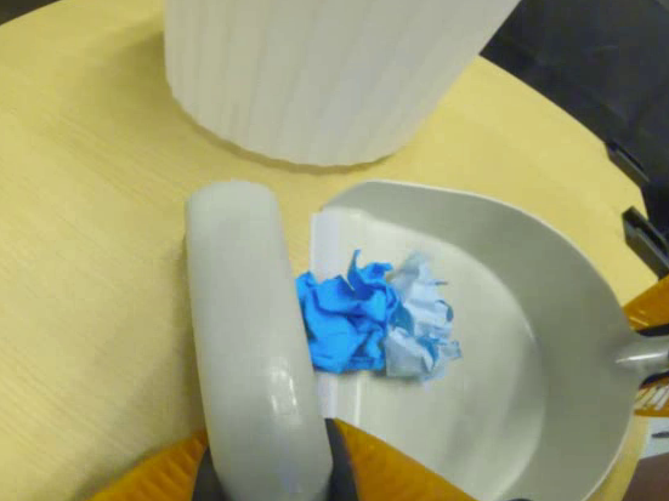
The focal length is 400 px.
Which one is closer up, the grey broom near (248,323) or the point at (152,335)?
The grey broom near (248,323)
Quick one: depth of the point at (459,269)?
9.9 in
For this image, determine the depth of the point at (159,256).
7.6 in
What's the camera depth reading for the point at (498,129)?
14.8 in
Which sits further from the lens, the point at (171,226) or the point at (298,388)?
The point at (171,226)
